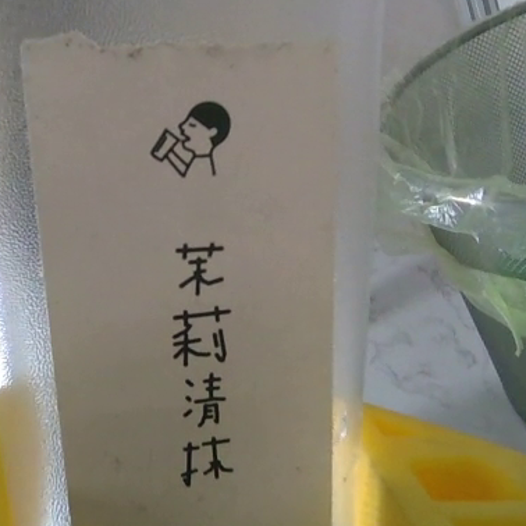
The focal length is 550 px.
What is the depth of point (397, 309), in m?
0.611
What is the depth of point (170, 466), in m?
0.062
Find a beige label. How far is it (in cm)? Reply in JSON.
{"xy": [182, 157], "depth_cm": 5.6}
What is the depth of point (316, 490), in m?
0.067
